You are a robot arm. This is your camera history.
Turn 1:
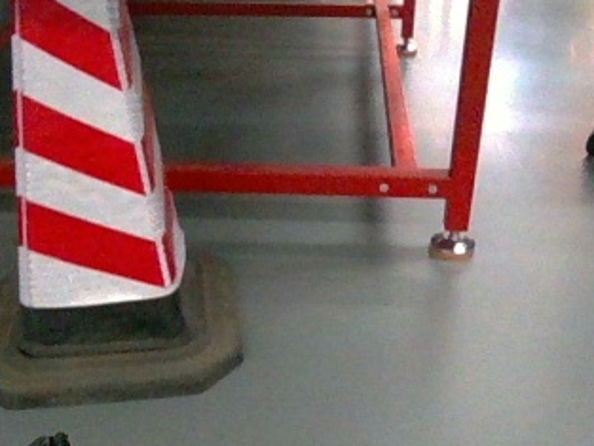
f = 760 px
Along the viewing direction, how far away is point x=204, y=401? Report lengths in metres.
0.976 m
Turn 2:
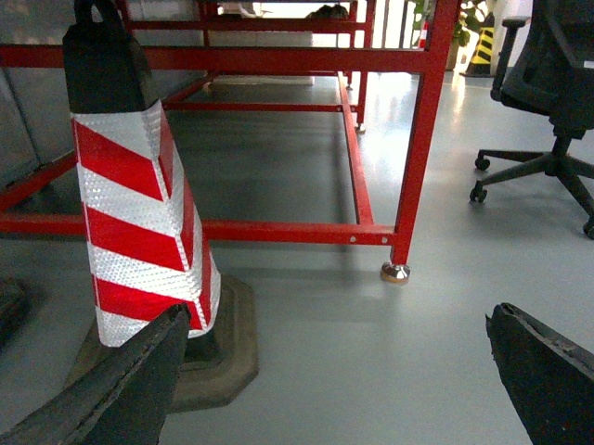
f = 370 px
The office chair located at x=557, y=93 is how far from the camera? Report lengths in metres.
1.147 m
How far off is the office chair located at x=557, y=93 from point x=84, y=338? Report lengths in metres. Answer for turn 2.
1.480 m
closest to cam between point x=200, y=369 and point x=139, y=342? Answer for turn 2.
Point x=139, y=342
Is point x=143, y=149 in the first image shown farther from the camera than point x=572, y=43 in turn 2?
Nope
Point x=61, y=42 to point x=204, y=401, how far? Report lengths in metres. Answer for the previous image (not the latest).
0.470 m
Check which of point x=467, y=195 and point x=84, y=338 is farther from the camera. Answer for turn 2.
Point x=467, y=195
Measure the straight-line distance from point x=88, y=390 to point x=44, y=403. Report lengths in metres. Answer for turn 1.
0.058 m
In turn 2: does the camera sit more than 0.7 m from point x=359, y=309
Yep
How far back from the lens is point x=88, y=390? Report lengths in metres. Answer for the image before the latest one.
0.964 m
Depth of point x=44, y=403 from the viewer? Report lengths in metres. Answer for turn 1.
0.961 m
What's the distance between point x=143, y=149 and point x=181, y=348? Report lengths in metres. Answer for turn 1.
0.276 m
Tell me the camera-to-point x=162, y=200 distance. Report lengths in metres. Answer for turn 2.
0.586 m
